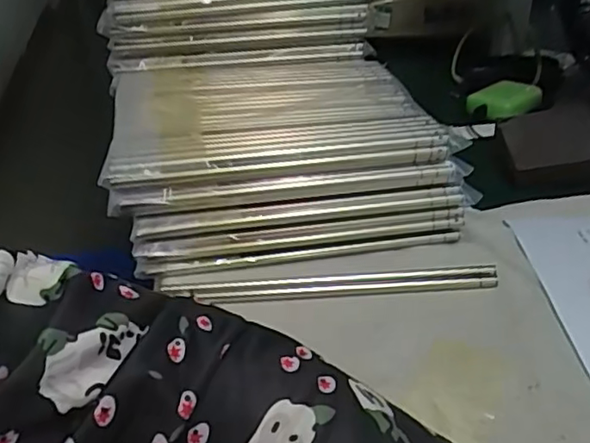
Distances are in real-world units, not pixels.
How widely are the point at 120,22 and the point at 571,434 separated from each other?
0.457m

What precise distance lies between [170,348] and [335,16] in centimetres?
44.8

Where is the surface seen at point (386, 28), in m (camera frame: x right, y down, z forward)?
(0.141, -0.297, 0.943)

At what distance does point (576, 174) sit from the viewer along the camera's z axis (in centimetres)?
51.3

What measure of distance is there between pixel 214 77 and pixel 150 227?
0.184 m

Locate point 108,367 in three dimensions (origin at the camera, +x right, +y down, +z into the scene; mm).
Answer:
(-59, 46, 191)

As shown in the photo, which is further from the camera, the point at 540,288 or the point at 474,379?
the point at 540,288

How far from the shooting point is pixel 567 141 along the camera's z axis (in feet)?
1.722

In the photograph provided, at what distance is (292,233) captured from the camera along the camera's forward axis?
0.436m

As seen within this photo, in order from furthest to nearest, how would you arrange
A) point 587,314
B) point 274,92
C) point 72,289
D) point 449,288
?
point 274,92
point 449,288
point 587,314
point 72,289

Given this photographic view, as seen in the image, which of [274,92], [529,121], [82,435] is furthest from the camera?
[529,121]

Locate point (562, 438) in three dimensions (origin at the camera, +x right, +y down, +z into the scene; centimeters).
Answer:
(13.5, 11.0, 30.9)

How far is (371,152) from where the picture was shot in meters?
0.428

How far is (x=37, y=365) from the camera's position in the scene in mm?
173

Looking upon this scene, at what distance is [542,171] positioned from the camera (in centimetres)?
51.7

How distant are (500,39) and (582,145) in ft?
0.966

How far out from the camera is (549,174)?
516 millimetres

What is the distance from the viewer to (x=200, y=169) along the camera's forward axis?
0.402 metres

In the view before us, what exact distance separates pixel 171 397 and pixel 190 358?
0.049 feet

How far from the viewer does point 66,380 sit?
7.11 inches

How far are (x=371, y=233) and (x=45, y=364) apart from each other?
0.993 ft

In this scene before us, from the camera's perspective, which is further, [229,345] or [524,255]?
[524,255]
